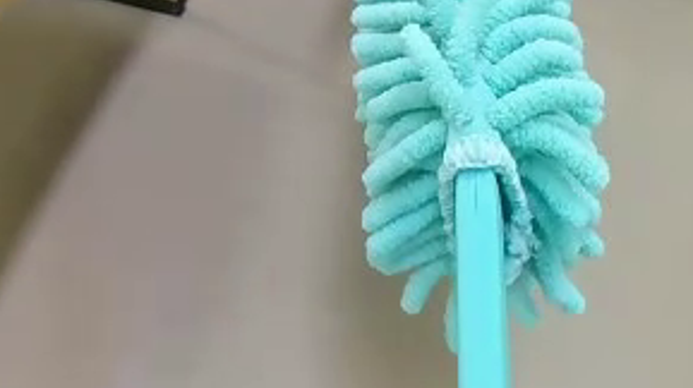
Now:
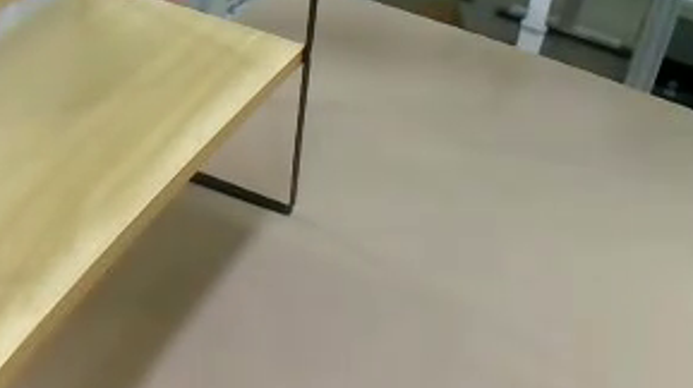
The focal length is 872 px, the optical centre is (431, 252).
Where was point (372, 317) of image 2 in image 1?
[292, 151]
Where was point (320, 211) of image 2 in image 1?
[217, 6]
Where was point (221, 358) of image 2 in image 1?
[97, 237]
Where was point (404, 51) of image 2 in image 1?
out of view
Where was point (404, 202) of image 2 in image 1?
out of view
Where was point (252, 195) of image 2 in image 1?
out of view
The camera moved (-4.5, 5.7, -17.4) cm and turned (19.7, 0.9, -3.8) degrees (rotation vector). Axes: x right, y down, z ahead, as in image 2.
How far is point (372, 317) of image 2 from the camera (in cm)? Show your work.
Same point in image 1: (292, 151)
Lens distortion: small
Corrected for the turn = (292, 151) rotated by (-19.7, -0.9, 3.8) degrees = (272, 445)
Disparity in y = 445 - 317 = 128 px
Pixels from centre = 445 - 252 = 193 px
Depth = (focal length · move down - pixels from centre · move ahead) / disparity = (872 · 5.7 - 193 · (-17.4)) / 128 = (4970.4 - (-3358.2)) / 128 = 8328.6 / 128 = 65.1 cm
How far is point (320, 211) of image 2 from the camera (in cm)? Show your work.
Same point in image 1: (217, 6)
Lens distortion: too large to triangulate
Depth by eye ≈ 73.4 cm
